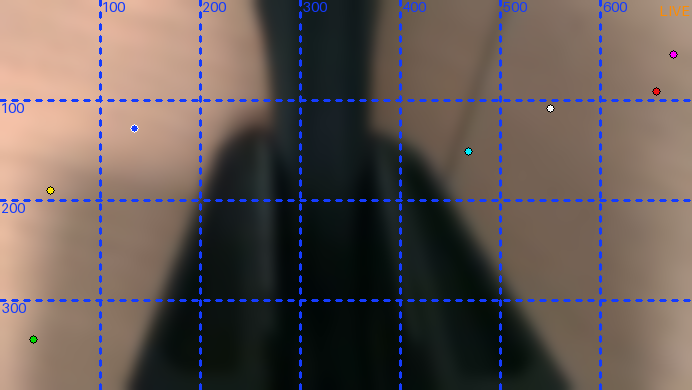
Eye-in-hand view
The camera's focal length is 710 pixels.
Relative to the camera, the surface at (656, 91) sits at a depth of seven inches.
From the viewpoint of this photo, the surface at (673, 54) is seven inches away.
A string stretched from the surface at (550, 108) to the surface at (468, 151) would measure one inch.
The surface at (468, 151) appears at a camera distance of six inches.
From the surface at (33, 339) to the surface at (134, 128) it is two inches.
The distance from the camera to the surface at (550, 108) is seven inches.
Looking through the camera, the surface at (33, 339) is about five inches away.
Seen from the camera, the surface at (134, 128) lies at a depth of six inches.
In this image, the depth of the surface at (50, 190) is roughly six inches.
